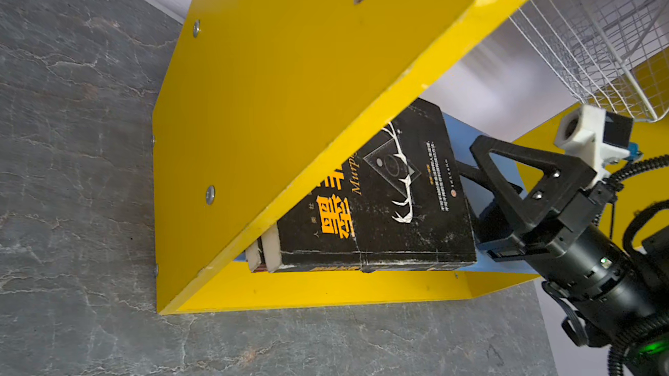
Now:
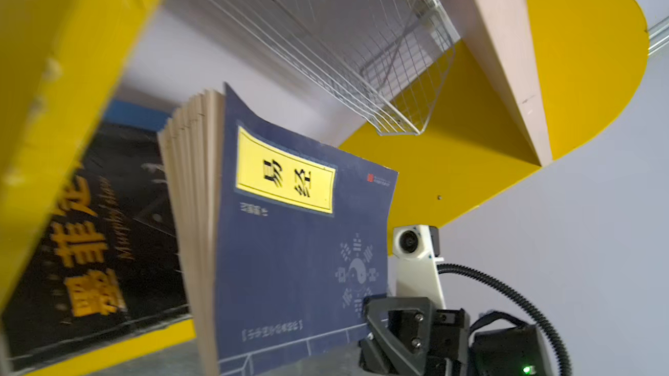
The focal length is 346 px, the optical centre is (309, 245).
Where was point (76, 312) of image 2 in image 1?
[323, 229]
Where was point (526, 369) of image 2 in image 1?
moved
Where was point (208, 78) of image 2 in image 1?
hidden
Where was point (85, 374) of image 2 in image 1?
[265, 308]
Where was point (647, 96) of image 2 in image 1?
out of view
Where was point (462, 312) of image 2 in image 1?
moved
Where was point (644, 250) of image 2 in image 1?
out of view
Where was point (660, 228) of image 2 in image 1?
out of view
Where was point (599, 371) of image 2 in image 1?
out of view
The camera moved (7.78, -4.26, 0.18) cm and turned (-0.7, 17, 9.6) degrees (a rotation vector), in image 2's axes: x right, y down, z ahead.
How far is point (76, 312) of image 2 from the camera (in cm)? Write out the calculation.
In image 1: (323, 229)
Lens distortion: small
Corrected for the turn = (323, 229) rotated by (0.7, -17, -9.6) degrees = (215, 231)
Parallax in x = 215 - 76 = 139 px
Pixels from centre = 215 - 309 = -94 px
Depth = (focal length · move right - pixels from centre · move ahead) / parallax = (346 · 7.78 - (-94) · 0.18) / 139 = (2691.88 - (-16.92)) / 139 = 2708.8 / 139 = 19.5 cm
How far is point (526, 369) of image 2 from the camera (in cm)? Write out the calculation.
In image 1: it moved, so can't triangulate
Depth ≈ 31.8 cm
